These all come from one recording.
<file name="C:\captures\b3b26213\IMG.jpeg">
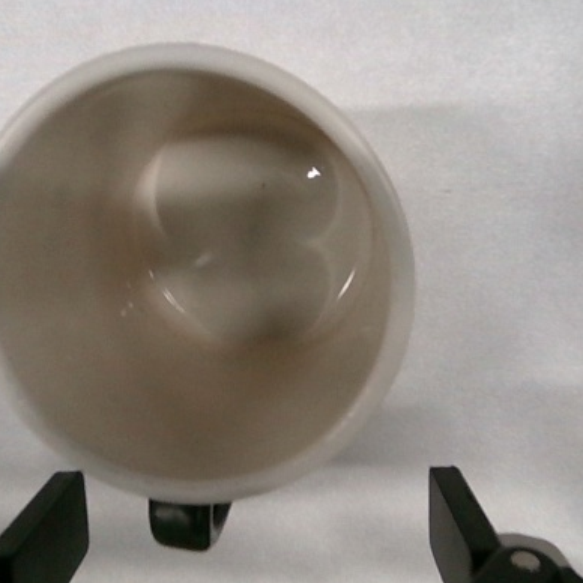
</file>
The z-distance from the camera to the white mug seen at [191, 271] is 8 inches.
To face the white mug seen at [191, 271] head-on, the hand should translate 1 inch to the left and 2 inches up.
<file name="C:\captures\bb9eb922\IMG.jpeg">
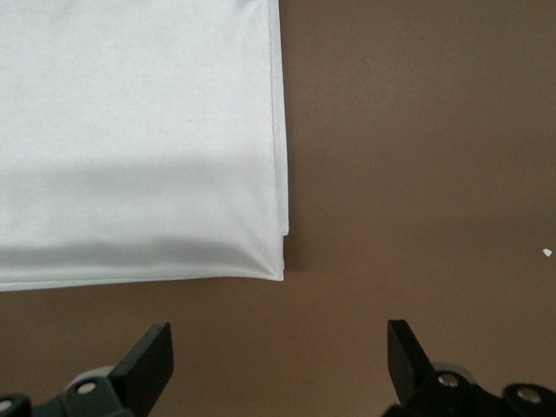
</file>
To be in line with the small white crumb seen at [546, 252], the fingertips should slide 11 inches to the right.
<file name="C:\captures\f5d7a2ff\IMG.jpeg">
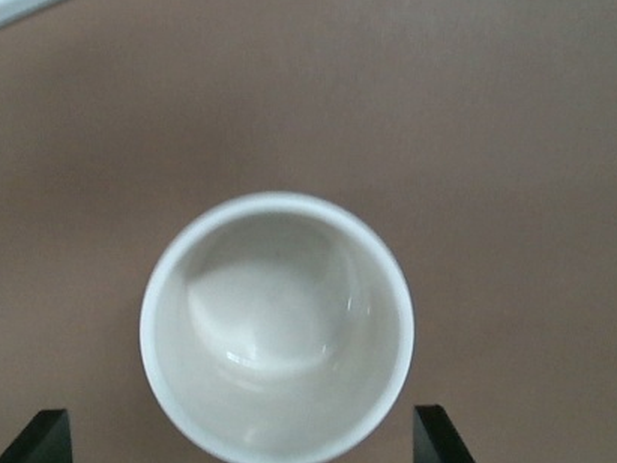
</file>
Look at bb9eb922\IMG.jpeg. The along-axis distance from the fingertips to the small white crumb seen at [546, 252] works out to 9 inches.
